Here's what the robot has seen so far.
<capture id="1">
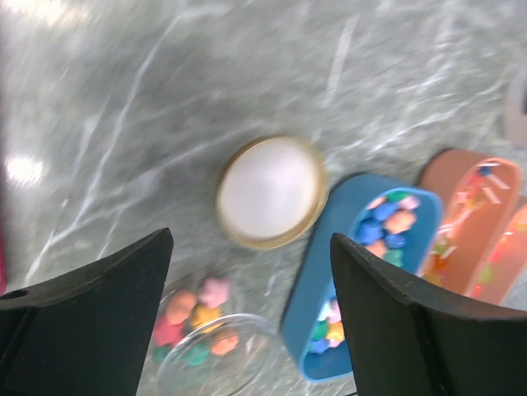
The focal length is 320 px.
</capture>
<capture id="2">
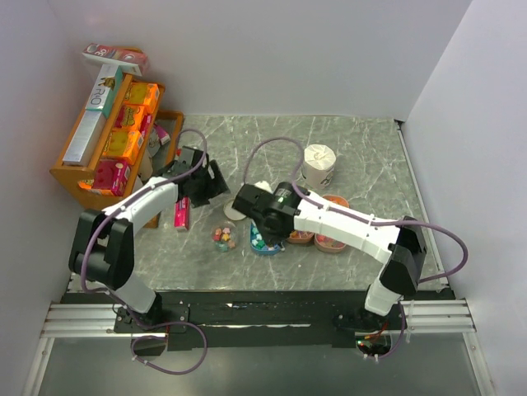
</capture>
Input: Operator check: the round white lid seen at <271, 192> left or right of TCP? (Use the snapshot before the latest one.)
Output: right
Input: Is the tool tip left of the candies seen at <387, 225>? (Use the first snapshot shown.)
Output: Yes.
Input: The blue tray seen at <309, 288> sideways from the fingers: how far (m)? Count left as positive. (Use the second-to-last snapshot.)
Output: -0.044
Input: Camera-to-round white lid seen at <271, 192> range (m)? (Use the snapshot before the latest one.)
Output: 0.238
